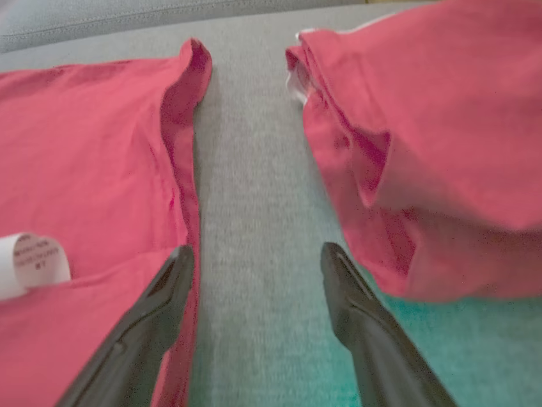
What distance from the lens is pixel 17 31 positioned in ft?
1.38

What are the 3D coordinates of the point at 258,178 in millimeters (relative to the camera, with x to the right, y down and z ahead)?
(-6, -12, 147)

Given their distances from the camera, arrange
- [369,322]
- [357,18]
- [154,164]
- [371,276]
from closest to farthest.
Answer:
[369,322], [371,276], [154,164], [357,18]

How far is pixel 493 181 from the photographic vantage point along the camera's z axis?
93 millimetres

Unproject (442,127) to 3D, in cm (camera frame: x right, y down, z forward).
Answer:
(5.5, -2.4, 10.5)

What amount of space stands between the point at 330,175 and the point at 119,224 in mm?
89

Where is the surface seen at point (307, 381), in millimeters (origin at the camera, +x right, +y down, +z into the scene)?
(12, 57, 97)

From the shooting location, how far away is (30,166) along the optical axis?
0.16 metres

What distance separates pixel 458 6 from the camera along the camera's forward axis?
0.518 ft

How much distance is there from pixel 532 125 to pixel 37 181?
209 mm

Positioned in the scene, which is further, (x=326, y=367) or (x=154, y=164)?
(x=154, y=164)

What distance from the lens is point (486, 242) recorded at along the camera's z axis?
0.10 meters

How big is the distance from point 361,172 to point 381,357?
0.198ft

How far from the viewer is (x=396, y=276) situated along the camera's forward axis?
10.8cm

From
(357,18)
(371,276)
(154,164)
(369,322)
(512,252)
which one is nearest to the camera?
(369,322)

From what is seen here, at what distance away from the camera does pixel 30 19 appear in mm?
422

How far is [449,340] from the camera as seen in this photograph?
0.10 meters

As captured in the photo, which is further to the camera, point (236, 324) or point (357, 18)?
point (357, 18)

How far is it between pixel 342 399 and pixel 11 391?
105 millimetres

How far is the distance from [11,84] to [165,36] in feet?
0.39

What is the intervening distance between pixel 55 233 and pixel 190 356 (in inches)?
3.27

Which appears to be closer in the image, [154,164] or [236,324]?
[236,324]

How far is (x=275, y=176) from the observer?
0.482 feet
